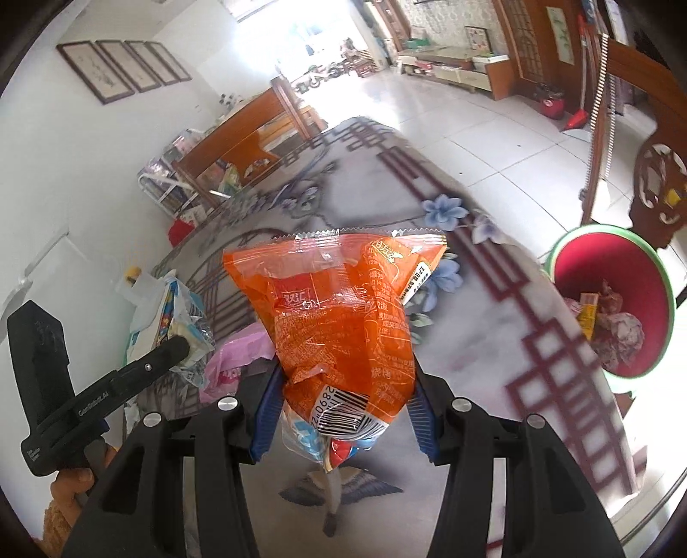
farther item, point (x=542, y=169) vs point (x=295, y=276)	point (x=542, y=169)
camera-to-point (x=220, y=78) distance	231.5 cm
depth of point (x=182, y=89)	160.0 cm
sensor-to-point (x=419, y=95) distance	220.8 cm
